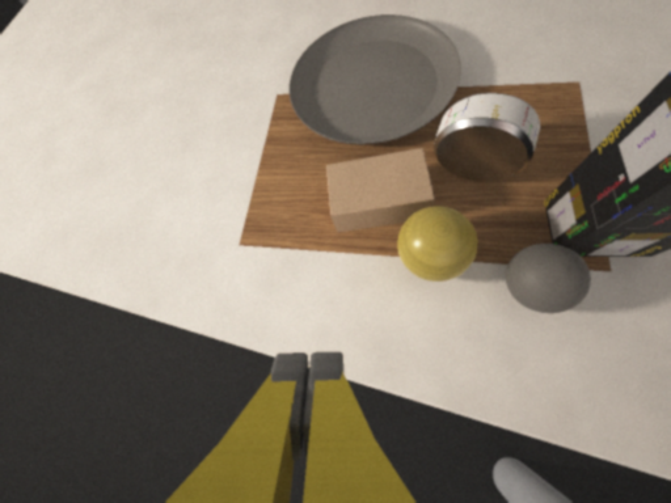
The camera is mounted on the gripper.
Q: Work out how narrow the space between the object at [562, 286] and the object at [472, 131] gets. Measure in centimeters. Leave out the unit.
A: 7
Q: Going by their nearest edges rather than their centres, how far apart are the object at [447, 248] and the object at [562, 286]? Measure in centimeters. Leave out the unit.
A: 3
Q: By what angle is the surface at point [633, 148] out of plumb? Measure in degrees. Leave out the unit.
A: 0
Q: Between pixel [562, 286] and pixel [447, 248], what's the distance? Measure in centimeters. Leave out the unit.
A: 8
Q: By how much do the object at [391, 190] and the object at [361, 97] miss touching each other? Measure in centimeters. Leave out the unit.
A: 3
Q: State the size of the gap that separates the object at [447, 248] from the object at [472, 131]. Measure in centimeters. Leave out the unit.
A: 6
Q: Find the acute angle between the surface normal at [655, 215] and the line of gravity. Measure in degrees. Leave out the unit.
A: 90
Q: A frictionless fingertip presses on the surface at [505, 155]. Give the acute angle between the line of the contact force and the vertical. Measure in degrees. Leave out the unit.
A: 90
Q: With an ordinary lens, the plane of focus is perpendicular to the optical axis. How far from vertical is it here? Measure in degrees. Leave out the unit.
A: 68
